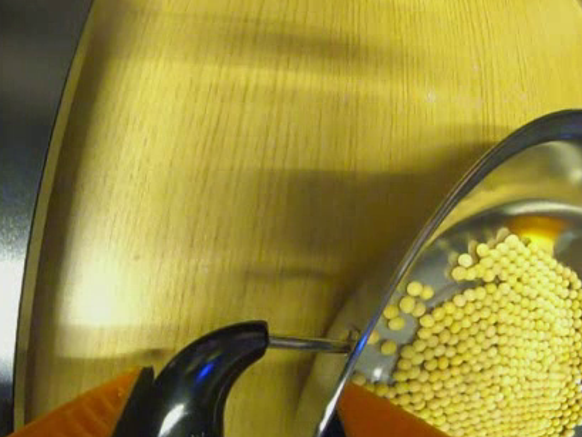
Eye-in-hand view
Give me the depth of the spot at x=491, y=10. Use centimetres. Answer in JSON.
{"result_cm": 23.8}

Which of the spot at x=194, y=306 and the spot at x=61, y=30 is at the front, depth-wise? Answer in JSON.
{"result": "spot at x=61, y=30"}

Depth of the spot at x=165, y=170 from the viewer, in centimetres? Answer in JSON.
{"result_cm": 16.6}

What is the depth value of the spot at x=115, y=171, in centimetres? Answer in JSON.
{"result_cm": 16.0}

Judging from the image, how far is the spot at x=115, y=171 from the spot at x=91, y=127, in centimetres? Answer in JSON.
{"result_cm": 2.2}

